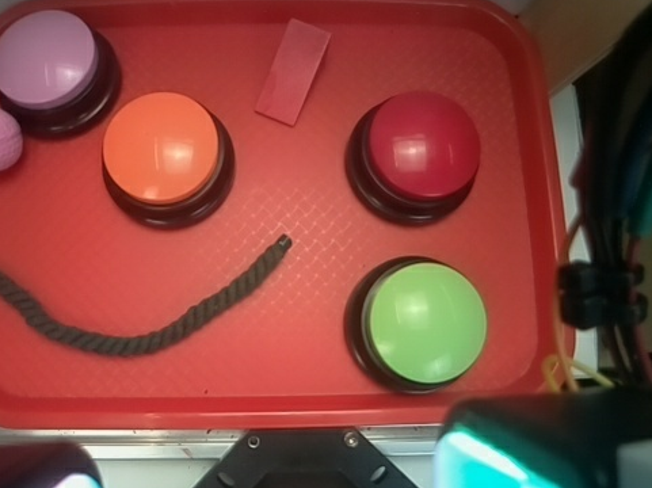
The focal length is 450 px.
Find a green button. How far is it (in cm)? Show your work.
Position in the image: (423, 317)
Edge pixels: (383, 279), (470, 365)
Size in pixels = sqrt((470 - 383)^2 + (365 - 279)^2) = 122 px
Physical size: about 7.3 cm
Depth = focal length * physical size / size in pixels = 450 * 7.3 / 122 = 26.9 cm
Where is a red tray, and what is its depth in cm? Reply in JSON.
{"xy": [273, 365], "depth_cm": 28.8}
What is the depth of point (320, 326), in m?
0.290
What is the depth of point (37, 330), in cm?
28.4
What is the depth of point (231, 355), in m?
0.287
